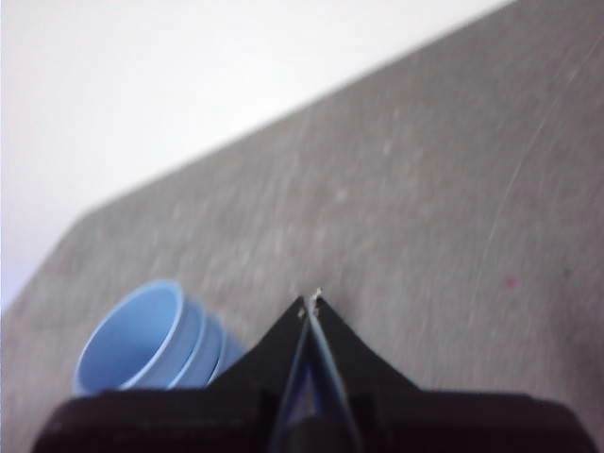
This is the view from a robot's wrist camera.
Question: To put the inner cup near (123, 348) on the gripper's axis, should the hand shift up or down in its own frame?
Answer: down

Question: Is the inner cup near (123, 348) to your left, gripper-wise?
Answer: yep

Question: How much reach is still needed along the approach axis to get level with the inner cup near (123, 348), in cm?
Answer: 12.0 centimeters

